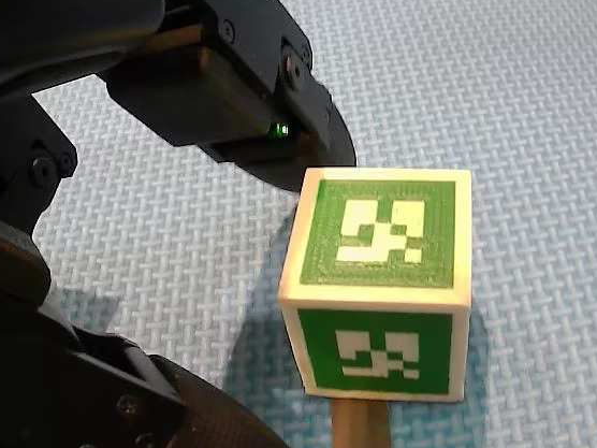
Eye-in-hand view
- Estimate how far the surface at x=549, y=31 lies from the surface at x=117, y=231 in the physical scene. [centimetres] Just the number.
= 17.9
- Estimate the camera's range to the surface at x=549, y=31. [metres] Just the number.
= 0.257
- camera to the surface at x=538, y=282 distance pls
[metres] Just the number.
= 0.173
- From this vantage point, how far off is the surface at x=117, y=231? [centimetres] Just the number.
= 21.3
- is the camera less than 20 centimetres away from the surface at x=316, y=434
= yes
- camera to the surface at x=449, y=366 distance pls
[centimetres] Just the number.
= 13.8
